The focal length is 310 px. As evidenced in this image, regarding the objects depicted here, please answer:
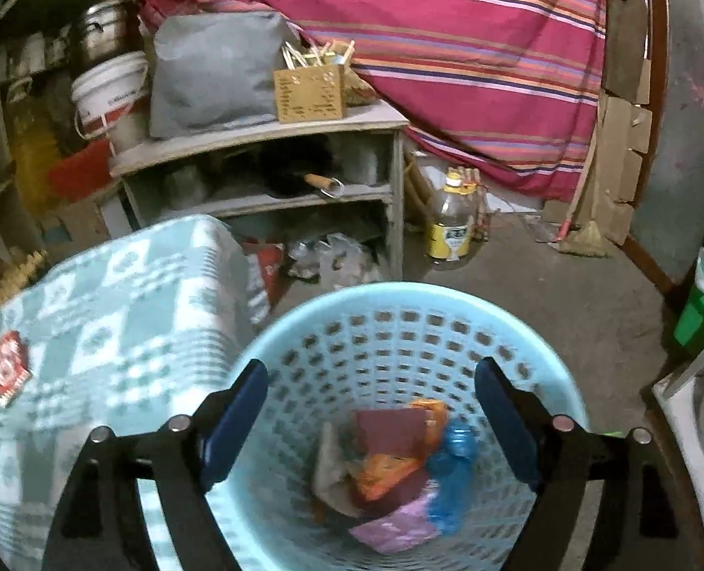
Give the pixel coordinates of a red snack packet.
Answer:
[9, 364]

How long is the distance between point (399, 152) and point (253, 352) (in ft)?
1.926

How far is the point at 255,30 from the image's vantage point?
508 millimetres

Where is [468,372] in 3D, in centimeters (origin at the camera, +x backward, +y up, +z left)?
(-27.5, -8.5, -11.1)

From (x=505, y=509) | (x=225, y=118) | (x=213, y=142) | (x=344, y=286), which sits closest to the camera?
(x=505, y=509)

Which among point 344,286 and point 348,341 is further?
point 344,286

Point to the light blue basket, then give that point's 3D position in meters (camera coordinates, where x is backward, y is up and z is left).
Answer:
[317,311], at (-0.246, -0.021, 0.028)

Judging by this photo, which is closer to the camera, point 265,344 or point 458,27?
point 265,344

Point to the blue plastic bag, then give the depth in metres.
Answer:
(450,468), 0.267 metres

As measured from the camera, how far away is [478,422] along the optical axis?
282 mm

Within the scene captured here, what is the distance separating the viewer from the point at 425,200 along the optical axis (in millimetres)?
1039

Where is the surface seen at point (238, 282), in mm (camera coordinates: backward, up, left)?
(-411, 3, 158)

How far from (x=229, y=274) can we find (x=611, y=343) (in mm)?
1080

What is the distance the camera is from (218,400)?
0.278ft

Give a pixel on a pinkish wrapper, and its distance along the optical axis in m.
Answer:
(392, 528), 0.231 m

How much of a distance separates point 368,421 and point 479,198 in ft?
3.189

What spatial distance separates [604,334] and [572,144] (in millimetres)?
822

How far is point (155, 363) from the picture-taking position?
233 millimetres

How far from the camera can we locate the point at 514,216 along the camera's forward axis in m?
1.313

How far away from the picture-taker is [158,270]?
0.339m

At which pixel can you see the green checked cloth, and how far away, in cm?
(118, 298), 30.8 cm

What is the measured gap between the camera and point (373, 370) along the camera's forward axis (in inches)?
12.40
